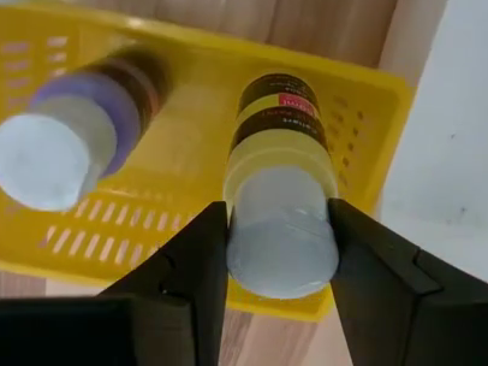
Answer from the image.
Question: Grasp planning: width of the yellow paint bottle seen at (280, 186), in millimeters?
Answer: 30 mm

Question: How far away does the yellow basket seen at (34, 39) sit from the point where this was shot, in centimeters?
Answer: 15.5 cm

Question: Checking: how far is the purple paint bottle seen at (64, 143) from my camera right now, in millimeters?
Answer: 95 mm

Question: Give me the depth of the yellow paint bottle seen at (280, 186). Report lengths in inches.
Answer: 3.8 in

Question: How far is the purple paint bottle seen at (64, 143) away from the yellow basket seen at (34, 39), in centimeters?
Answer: 8.4 cm

